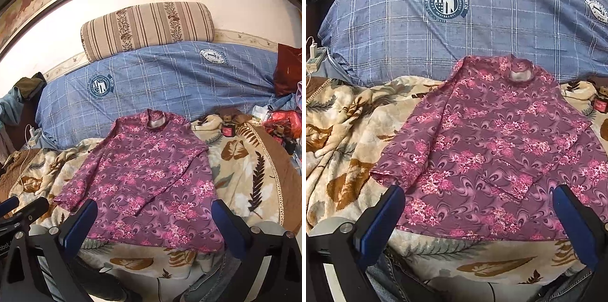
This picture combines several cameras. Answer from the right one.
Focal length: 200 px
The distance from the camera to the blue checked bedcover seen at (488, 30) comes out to 536 millimetres.
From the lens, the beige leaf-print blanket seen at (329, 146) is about 422 millimetres away.
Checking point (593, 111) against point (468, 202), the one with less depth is point (468, 202).
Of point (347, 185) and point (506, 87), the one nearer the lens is point (347, 185).
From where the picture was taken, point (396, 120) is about 483 millimetres away.
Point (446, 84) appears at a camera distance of 527 millimetres.
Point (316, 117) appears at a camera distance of 442 millimetres.
